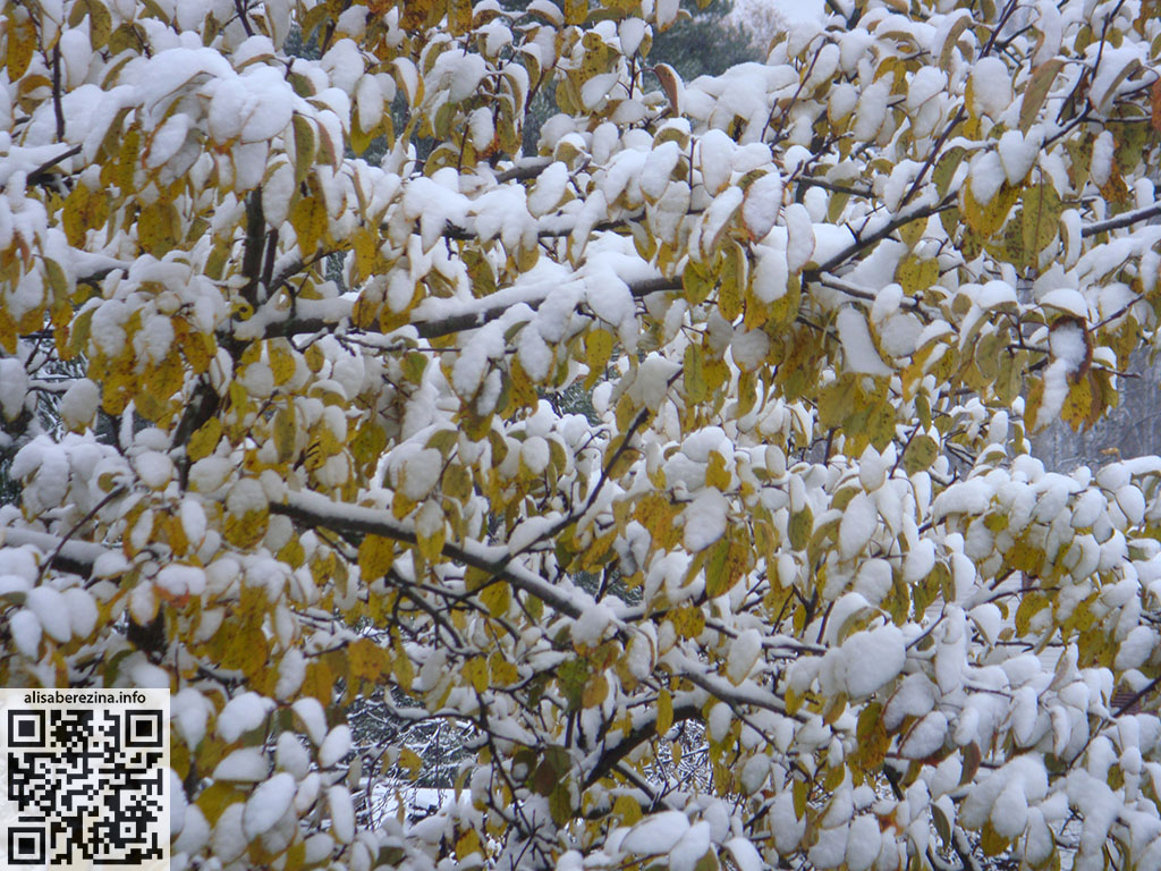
**What is the distance between the camera and the yellow leaf at x=303, y=148? Answer in a sentence.**
The camera is 43.1 inches from the yellow leaf at x=303, y=148.

